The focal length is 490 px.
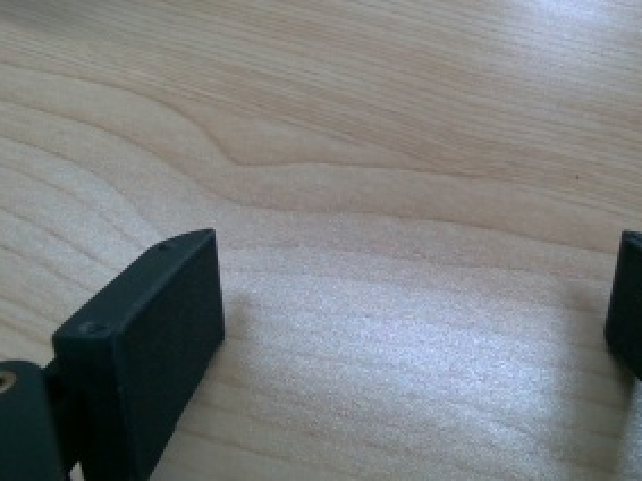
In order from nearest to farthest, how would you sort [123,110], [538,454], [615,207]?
[538,454], [615,207], [123,110]

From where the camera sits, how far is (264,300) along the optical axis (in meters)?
0.111

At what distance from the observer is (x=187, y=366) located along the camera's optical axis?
80 mm

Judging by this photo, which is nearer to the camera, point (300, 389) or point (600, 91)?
point (300, 389)

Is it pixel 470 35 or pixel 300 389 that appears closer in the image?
pixel 300 389

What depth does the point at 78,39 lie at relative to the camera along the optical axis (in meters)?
0.152

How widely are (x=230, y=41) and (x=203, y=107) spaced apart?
0.083 ft

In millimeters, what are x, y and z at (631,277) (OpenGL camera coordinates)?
(52, -6, -78)

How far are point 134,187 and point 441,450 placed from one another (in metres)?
0.093

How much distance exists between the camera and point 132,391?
0.214ft

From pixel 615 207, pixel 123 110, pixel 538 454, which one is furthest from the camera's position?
pixel 123 110

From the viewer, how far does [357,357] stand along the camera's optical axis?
0.103 m

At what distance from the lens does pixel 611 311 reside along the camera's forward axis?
0.322ft

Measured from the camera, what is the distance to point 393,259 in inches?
4.41

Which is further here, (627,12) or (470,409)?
(627,12)

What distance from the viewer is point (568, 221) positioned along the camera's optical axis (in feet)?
0.370

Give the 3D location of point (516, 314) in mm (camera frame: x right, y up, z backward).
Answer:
(43, -16, -104)

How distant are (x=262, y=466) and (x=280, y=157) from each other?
0.071 meters

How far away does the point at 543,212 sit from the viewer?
114 mm

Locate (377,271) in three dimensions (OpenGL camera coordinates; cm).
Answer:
(1.3, -0.7, -11.1)

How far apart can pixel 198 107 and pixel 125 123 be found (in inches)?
0.76

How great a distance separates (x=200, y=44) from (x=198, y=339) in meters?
0.099

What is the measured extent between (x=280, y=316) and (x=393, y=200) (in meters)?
0.039
